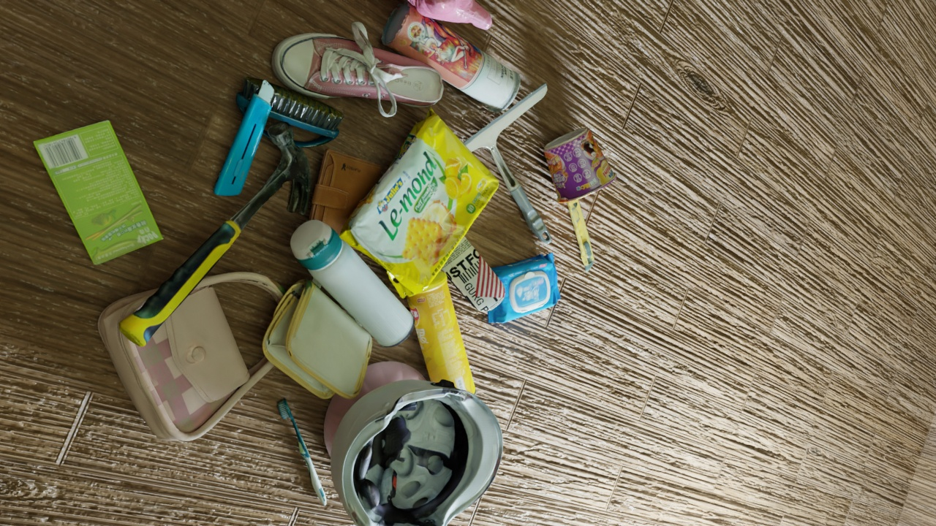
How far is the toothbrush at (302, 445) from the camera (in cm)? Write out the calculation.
Edges: (279, 400), (326, 504)
Physical size across the line of sight ≈ 17.1 cm
Size in the image = sqrt((326 - 279)^2 + (504 - 400)^2) = 114 px
Focal length ≈ 670 px
Depth = focal length * physical size / size in the image = 670 * 17.1 / 114 = 100.5 cm
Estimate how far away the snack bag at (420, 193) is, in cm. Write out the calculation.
Edges: (463, 143), (378, 264)
Physical size across the line of sight ≈ 21.8 cm
Size in the image = sqrt((463 - 378)^2 + (264 - 143)^2) = 148 px
Depth = focal length * physical size / size in the image = 670 * 21.8 / 148 = 98.7 cm
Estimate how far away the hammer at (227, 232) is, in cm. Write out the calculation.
Edges: (292, 133), (132, 343)
Physical size across the line of sight ≈ 32.9 cm
Size in the image = sqrt((292 - 132)^2 + (343 - 133)^2) = 264 px
Depth = focal length * physical size / size in the image = 670 * 32.9 / 264 = 83.5 cm
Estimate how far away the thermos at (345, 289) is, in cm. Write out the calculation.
Edges: (297, 227), (407, 337)
Physical size across the line of sight ≈ 21.8 cm
Size in the image = sqrt((407 - 297)^2 + (337 - 227)^2) = 156 px
Depth = focal length * physical size / size in the image = 670 * 21.8 / 156 = 93.6 cm
